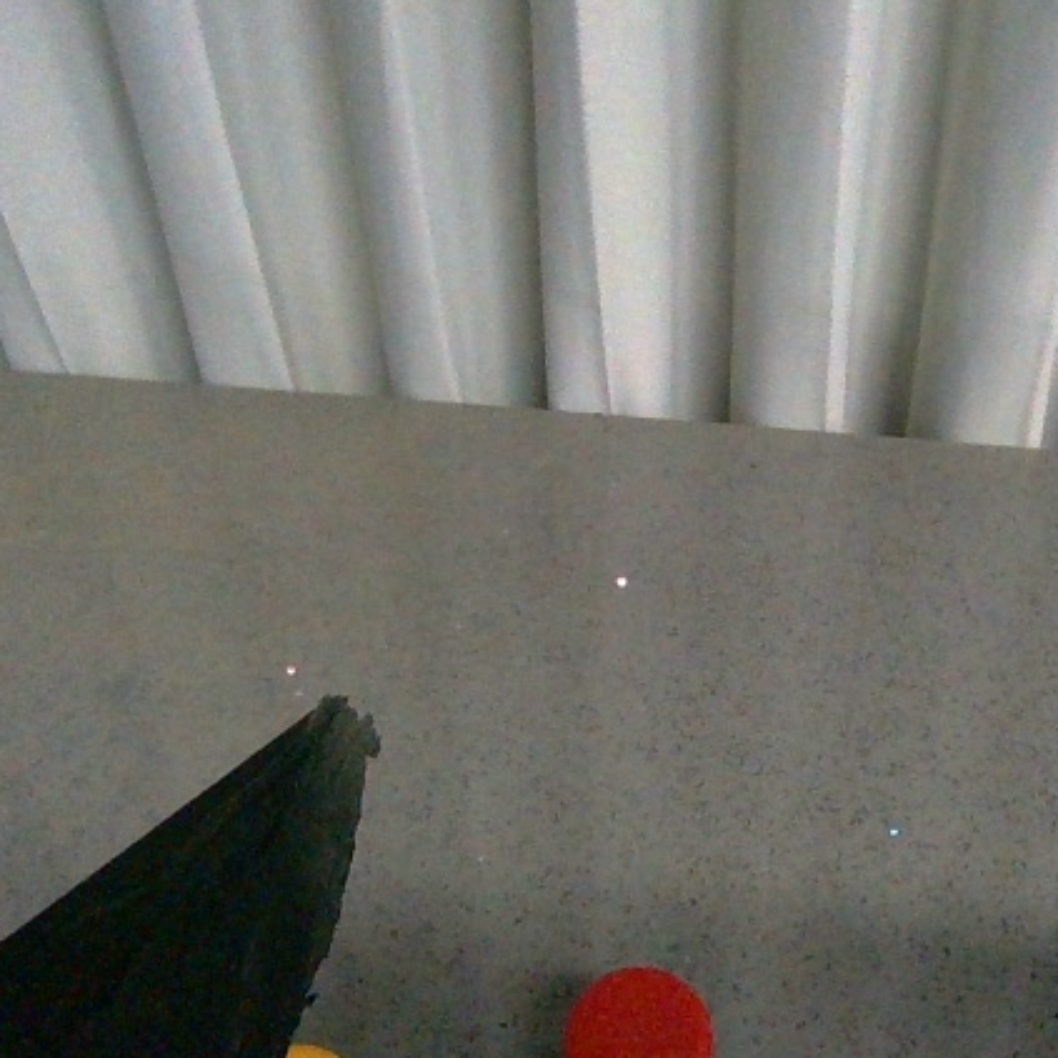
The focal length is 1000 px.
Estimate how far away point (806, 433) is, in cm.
71.3
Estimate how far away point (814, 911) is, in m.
0.358
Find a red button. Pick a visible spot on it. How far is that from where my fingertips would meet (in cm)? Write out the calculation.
Where the fingertips would meet: at (757, 737), depth ≈ 10.2 cm
Red button: at (639, 1041), depth ≈ 24.0 cm
Ahead = object depth − fingertip depth = 24.0 − 10.2 = 13.8 cm
Right of the fingertips ≈ -1.6 cm
Down from the fingertips ≈ 10.3 cm
Straight-line distance = √(ahead² + right² + down²) = √(13.8² + (-1.6)² + 10.3²) = 17.3 cm
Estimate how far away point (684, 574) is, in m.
0.549
